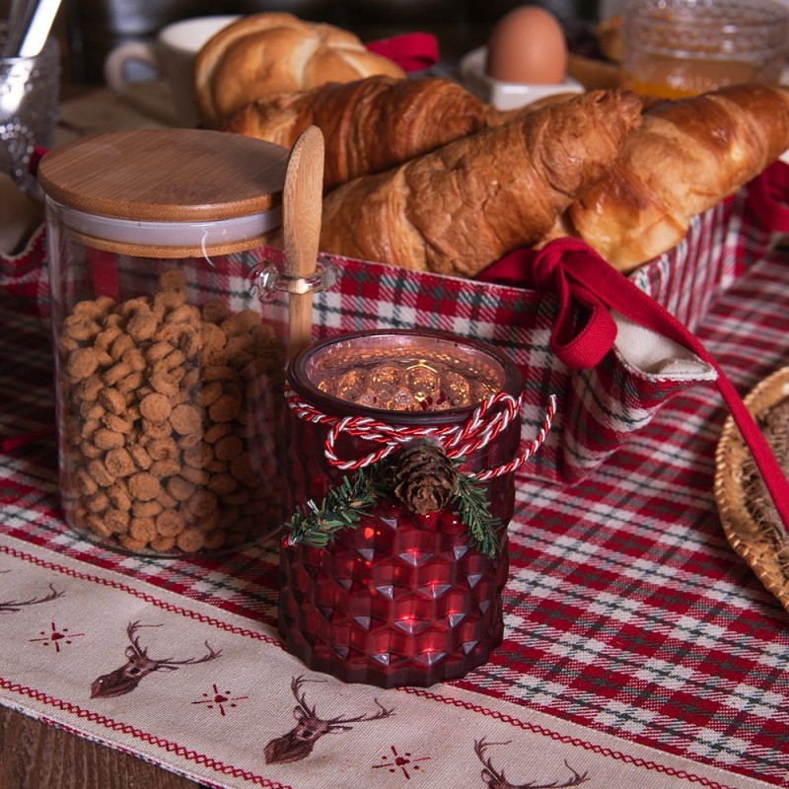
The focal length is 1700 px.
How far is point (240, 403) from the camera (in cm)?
68.9
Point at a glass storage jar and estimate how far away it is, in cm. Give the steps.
Location: (167, 336)
Opposite edges: (158, 129), (176, 555)
Size in pixels = √((176 − 158)² + (555 − 129)²) = 426 px
True size ≈ 17.0 cm
Distance from the camera = focal length × true size ÷ size in pixels = 1700 × 17.0 ÷ 426 = 67.8 cm
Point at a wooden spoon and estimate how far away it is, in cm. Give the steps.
Location: (302, 229)
Opposite edges: (294, 355), (308, 126)
Size in pixels = √((308 − 294)² + (355 − 126)²) = 229 px
True size ≈ 8.8 cm
Distance from the camera = focal length × true size ÷ size in pixels = 1700 × 8.8 ÷ 229 = 65.3 cm
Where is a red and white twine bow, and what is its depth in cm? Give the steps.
Location: (444, 435)
Opposite edges: (290, 407), (548, 431)
Size in pixels = √((548 − 290)² + (431 − 407)²) = 259 px
True size ≈ 9.2 cm
Distance from the camera = focal length × true size ÷ size in pixels = 1700 × 9.2 ÷ 259 = 60.4 cm
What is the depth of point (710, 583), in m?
0.704
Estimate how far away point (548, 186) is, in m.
0.745
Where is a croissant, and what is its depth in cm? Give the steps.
Location: (480, 187)
Opposite edges: (323, 250), (640, 116)
Size in pixels = √((640 − 323)² + (250 − 116)²) = 344 px
True size ≈ 15.1 cm
Distance from the camera = focal length × true size ÷ size in pixels = 1700 × 15.1 ÷ 344 = 74.6 cm
